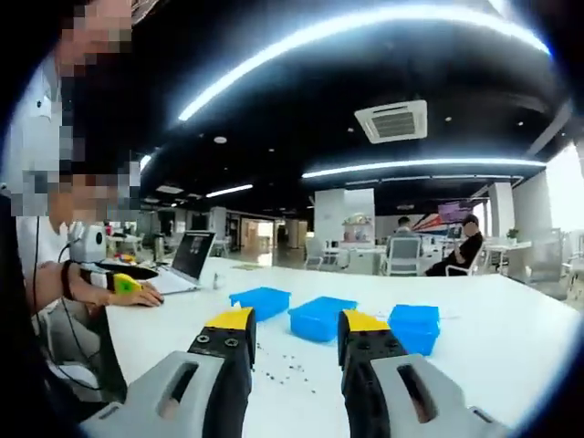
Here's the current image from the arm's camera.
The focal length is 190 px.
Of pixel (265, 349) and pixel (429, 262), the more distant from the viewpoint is pixel (429, 262).
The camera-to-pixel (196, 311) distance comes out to 46.4 centimeters.
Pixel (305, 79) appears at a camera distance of 172.1 centimeters.
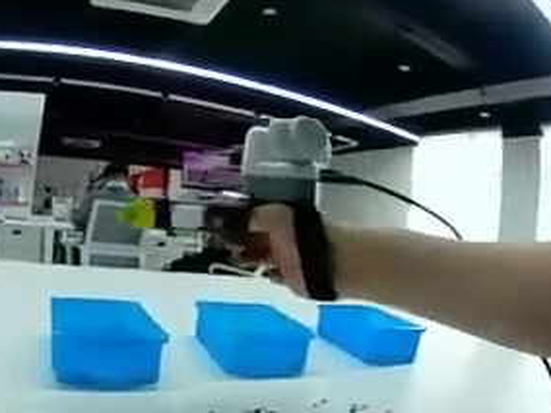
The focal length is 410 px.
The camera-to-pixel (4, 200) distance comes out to 329.9 centimeters.
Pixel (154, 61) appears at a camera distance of 362.9 centimeters.
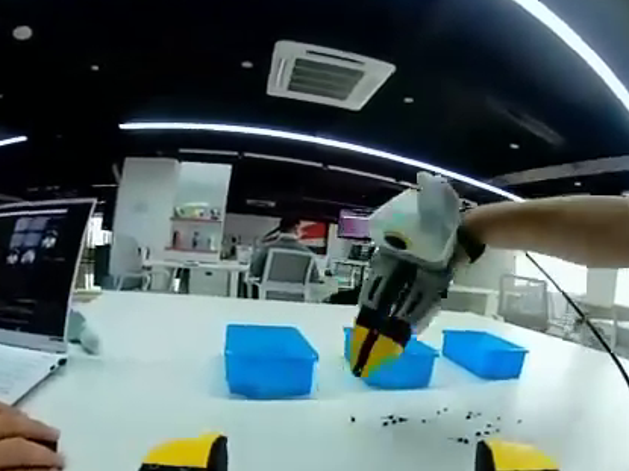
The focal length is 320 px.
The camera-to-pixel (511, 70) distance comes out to 193.8 centimeters.
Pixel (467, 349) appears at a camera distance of 52.5 centimeters.
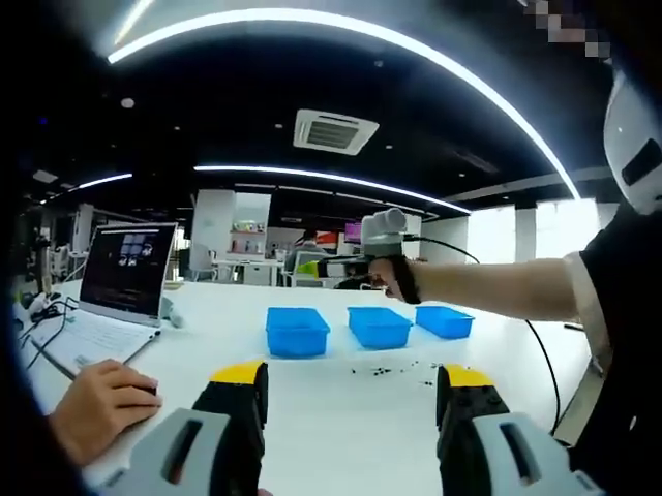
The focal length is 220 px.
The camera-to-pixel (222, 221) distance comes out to 417.4 centimeters.
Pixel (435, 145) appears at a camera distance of 243.7 centimeters.
